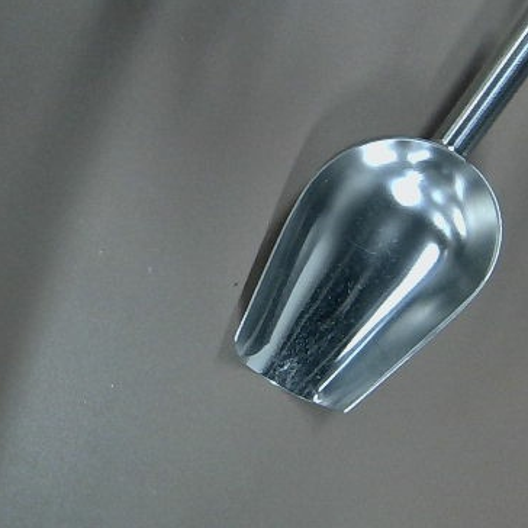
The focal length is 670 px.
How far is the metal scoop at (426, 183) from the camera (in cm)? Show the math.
True size ≈ 7.7 cm
Endpoints: (386, 140), (495, 258)
Apparent size = √((495 - 386)² + (258 - 140)²) = 161 px
Distance = focal length × true size / apparent size = 670 × 7.7 / 161 = 32.0 cm
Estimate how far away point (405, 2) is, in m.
0.349
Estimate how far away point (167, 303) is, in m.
0.350
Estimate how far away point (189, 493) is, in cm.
35.6
